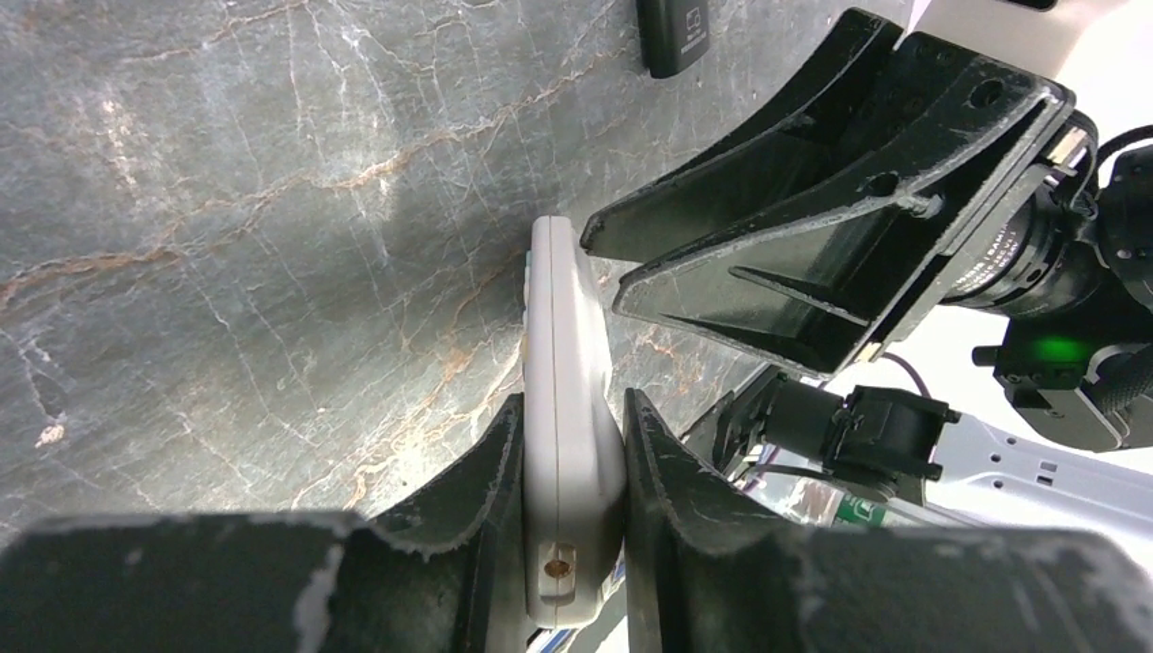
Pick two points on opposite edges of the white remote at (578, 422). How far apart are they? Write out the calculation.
Real span ≈ 1.8 cm
Opposite edges: (525, 422), (615, 422)
Apparent span = 615 − 525 = 90 px
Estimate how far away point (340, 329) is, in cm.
16.1
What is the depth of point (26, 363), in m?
0.108
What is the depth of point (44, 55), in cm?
9.9
